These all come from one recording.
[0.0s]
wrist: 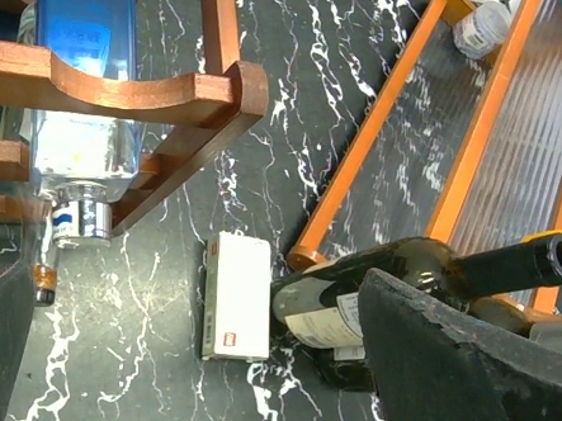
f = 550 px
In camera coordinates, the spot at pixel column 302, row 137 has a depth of 640 mm.
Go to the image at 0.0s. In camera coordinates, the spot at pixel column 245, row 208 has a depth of 573 mm.
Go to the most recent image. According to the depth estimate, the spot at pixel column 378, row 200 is 668 mm from the camera.
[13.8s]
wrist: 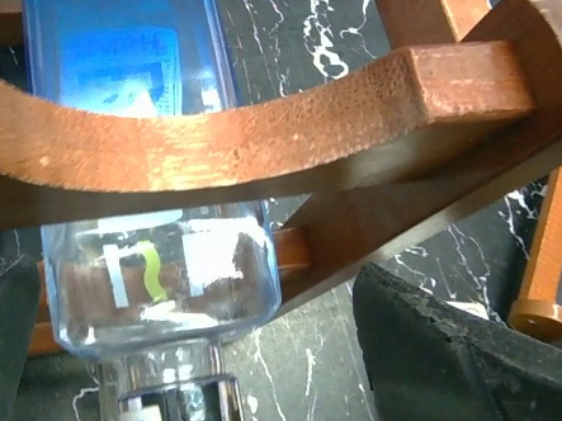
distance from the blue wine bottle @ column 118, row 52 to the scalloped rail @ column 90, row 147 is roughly 79 mm
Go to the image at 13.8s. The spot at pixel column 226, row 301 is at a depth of 143 mm.
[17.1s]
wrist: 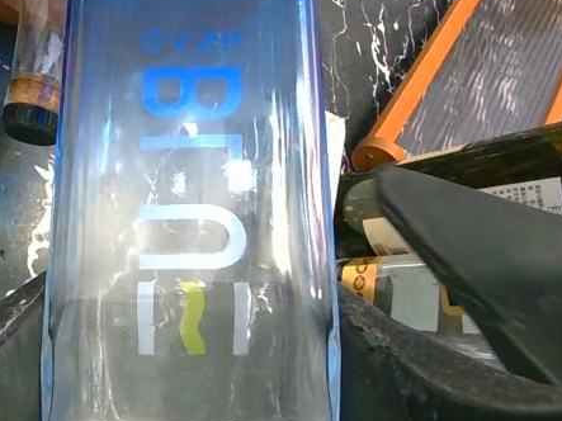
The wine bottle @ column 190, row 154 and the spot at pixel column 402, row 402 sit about 64 mm from each other.
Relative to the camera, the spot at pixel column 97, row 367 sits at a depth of 103 mm.
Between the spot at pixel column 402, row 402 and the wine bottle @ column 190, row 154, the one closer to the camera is the spot at pixel column 402, row 402.
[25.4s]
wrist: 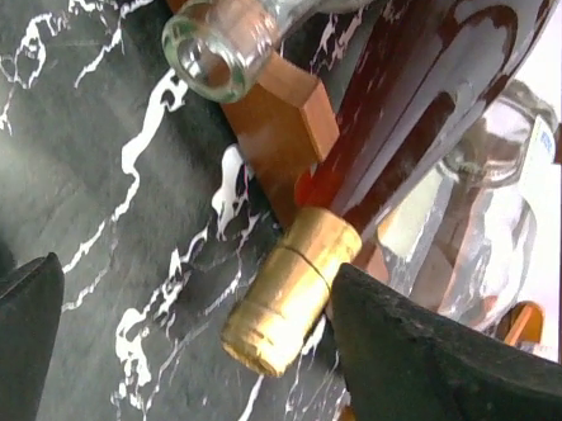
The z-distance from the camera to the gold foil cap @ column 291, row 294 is 202 mm.
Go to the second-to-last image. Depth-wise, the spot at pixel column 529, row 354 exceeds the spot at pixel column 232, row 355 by 29 mm.
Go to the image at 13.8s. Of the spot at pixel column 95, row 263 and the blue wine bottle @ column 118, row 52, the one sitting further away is the blue wine bottle @ column 118, row 52.
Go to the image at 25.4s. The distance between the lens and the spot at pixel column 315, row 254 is 210 mm.
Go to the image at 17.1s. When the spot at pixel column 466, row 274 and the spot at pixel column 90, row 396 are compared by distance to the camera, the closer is the spot at pixel column 90, row 396.
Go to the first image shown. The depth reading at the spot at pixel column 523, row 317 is 418 mm.
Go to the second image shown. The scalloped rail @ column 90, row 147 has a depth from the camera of 90 mm.
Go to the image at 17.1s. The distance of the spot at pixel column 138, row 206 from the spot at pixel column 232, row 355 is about 36 mm.
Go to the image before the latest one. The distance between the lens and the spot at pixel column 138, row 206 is 112 mm.
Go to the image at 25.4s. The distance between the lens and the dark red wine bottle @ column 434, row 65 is 252 mm.
